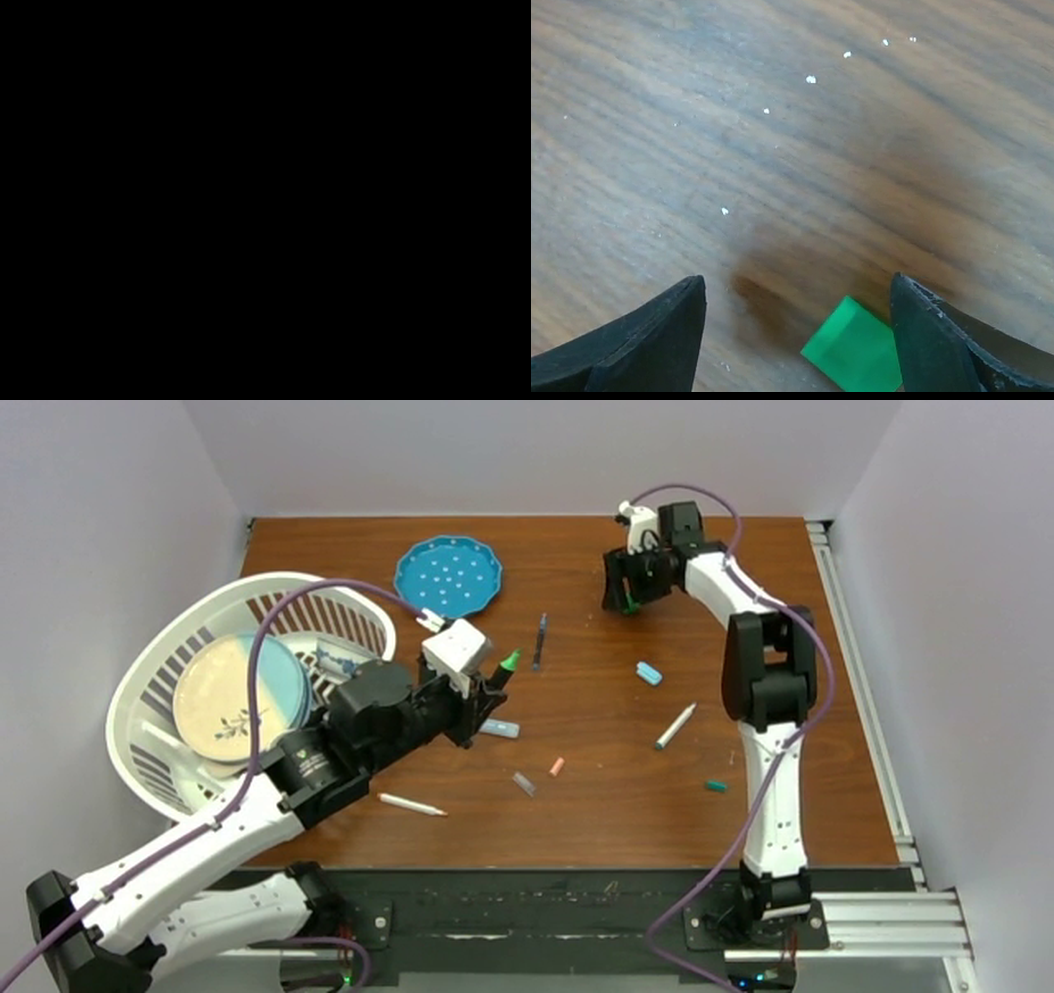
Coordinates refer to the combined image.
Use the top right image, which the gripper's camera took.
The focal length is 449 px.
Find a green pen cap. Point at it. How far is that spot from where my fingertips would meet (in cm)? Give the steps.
Where the fingertips would meet: pixel (796, 284), depth: about 14.9 cm
Green pen cap: pixel (854, 351), depth: about 15.3 cm
Forward = object depth - fingertip depth = 15.3 - 14.9 = 0.4 cm
Right of the fingertips: about 2.0 cm
Down from the fingertips: about 2.3 cm
Straight-line distance = sqrt(forward^2 + right^2 + down^2) = sqrt(0.4^2 + 2.0^2 + 2.3^2) = 3.1 cm
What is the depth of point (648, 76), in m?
0.159
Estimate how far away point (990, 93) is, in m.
0.137
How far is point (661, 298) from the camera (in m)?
0.120
